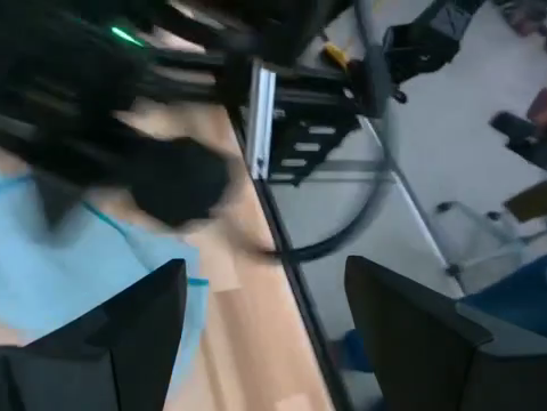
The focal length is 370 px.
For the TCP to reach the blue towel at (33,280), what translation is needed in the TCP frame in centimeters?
16.1 to the left, 9.1 down, 14.8 forward
